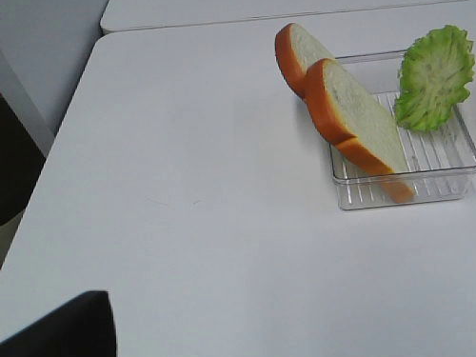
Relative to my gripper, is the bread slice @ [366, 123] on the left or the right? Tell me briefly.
I'm going with right.
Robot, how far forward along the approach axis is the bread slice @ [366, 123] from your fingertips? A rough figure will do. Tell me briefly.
Around 333 mm to go.
